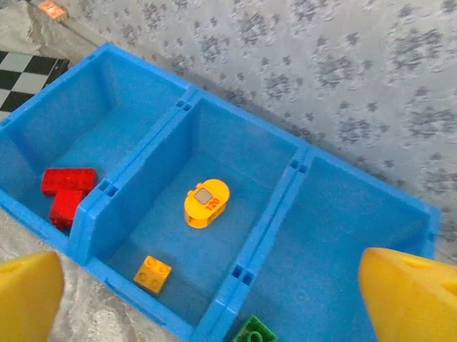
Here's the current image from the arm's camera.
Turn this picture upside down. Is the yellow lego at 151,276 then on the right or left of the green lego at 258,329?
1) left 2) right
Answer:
2
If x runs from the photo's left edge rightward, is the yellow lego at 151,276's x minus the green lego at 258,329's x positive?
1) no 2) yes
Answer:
1
